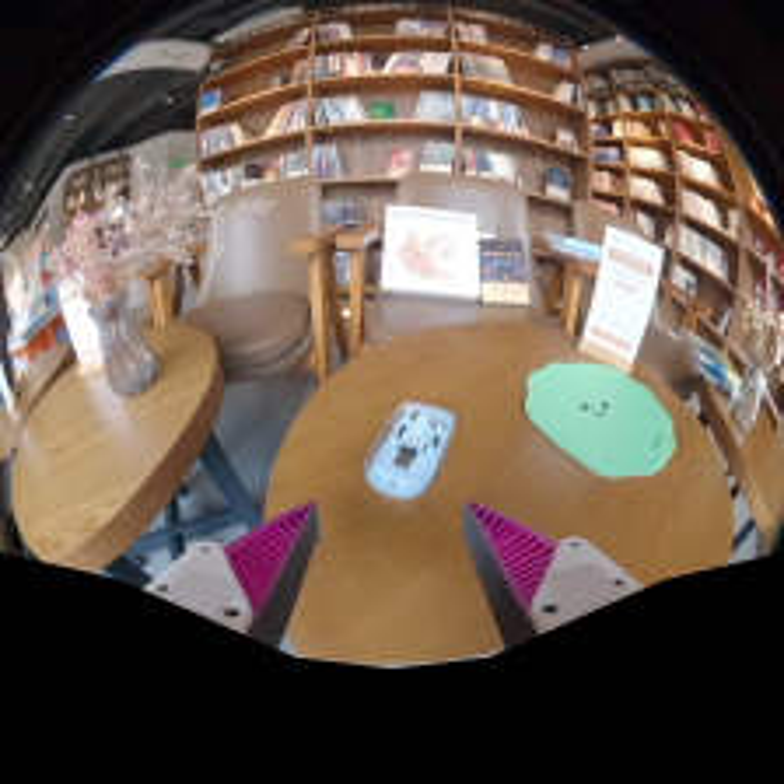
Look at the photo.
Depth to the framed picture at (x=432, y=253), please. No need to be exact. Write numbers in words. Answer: eighty-six centimetres
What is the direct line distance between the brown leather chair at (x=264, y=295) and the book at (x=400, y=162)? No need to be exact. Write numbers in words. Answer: one hundred forty-three centimetres
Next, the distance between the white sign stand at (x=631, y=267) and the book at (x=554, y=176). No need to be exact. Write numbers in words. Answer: one hundred eighty centimetres
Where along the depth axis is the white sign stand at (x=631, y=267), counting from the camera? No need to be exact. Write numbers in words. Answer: thirty-two centimetres
